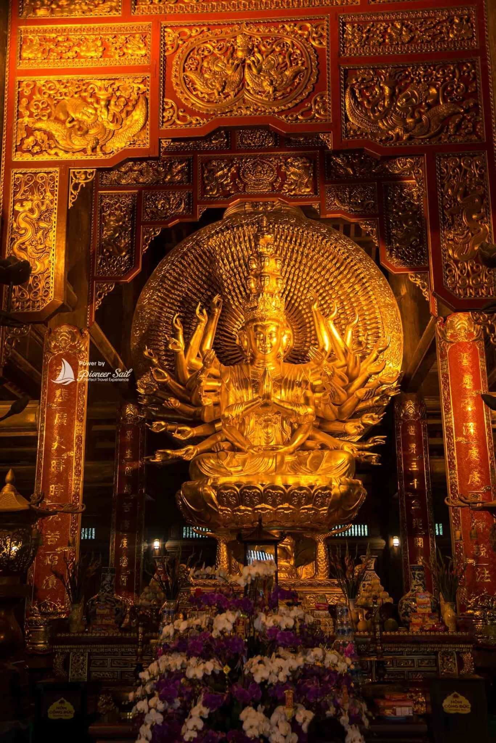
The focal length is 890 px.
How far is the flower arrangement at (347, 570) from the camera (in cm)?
535.9
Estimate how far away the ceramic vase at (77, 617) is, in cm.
539.5
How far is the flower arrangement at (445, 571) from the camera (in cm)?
553.5
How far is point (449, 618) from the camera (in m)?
5.336
